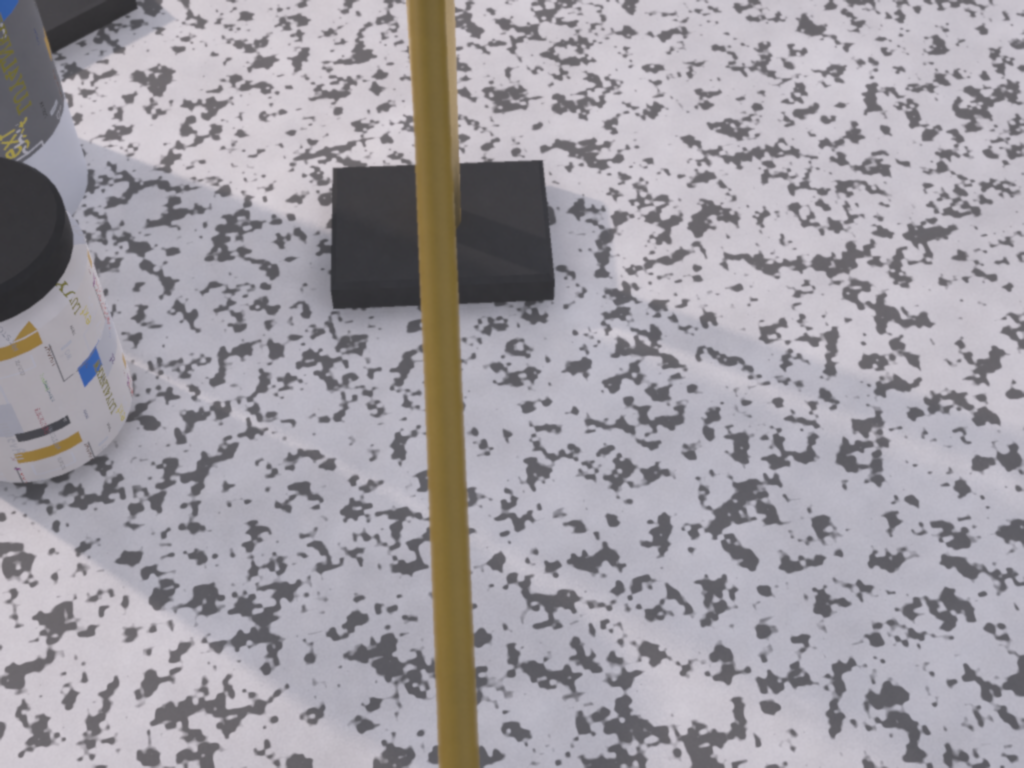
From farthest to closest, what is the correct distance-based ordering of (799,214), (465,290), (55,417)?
1. (799,214)
2. (465,290)
3. (55,417)

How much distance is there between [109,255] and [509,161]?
6.19 inches

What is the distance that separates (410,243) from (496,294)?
3.7cm

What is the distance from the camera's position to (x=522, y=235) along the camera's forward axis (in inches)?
21.78

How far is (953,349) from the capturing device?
0.542 m

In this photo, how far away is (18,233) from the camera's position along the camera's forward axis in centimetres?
44.2

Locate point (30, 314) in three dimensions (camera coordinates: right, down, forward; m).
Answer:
(-0.144, -0.021, 0.445)

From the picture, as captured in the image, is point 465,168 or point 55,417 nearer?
point 55,417

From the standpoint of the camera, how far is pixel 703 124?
610mm

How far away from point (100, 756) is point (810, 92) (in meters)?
0.383

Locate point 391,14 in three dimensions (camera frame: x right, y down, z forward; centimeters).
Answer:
(-5.3, -16.1, 64.8)

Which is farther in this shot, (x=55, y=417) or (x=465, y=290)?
(x=465, y=290)

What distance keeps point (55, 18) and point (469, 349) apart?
0.829 ft

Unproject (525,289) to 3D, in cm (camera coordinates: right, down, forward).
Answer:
(0.5, -3.5, 54.6)

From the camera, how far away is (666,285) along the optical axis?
1.834 ft

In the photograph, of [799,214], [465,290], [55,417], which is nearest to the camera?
[55,417]

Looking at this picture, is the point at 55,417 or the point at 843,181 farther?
the point at 843,181

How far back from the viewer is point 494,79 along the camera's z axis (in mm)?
624

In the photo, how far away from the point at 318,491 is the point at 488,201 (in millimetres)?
134

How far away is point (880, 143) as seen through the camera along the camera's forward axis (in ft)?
1.982

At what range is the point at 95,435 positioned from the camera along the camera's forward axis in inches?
19.62

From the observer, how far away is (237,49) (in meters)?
0.634
